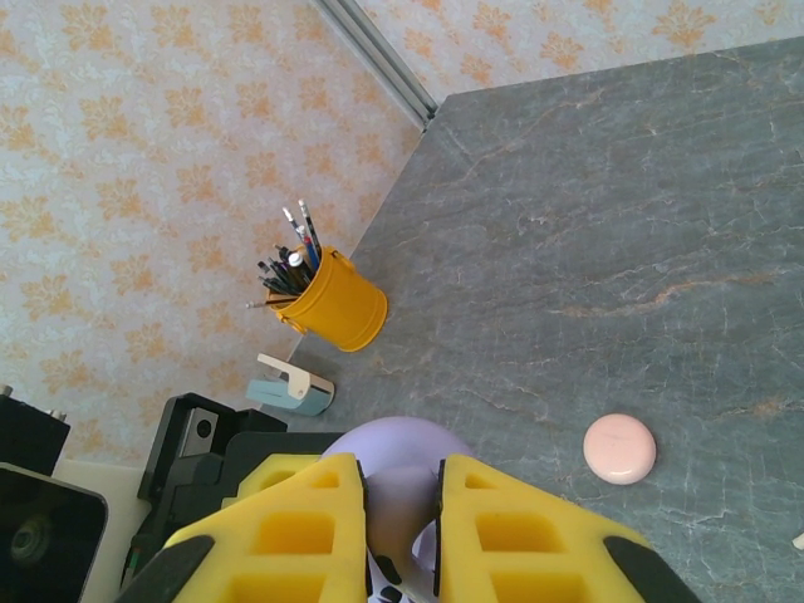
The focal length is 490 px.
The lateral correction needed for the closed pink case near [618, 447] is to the right.
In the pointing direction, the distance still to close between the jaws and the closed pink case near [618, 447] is 196 mm.
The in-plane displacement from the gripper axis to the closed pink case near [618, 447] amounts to 150 mm right and 175 mm down.
